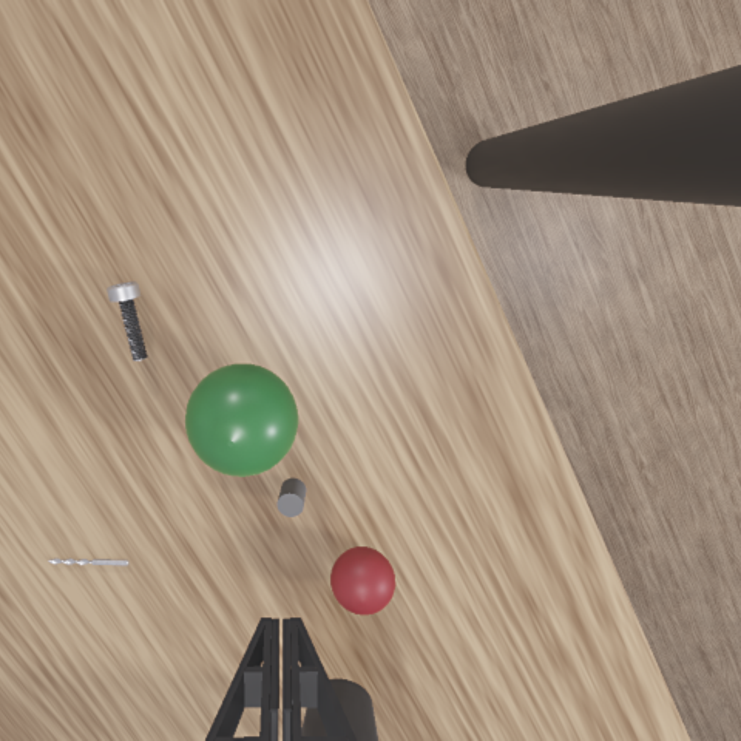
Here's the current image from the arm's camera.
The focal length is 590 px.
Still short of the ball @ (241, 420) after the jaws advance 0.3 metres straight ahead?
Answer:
No
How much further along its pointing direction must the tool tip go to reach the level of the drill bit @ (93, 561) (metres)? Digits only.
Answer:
0.236
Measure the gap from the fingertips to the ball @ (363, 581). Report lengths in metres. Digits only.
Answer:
0.207
